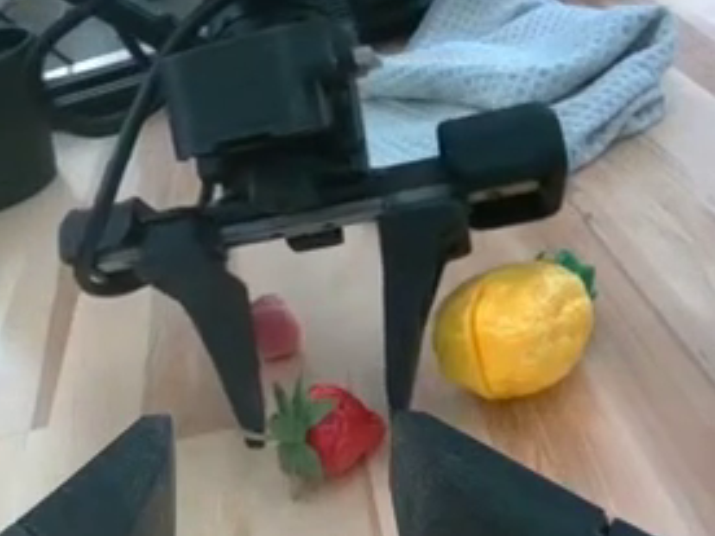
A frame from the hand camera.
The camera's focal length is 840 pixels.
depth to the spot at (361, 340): 0.366 metres
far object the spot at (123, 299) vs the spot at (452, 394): the spot at (123, 299)
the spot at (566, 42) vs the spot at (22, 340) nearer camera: the spot at (22, 340)
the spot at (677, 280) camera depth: 0.362 metres
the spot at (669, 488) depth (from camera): 0.279 metres
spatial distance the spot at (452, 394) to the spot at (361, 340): 0.054 metres
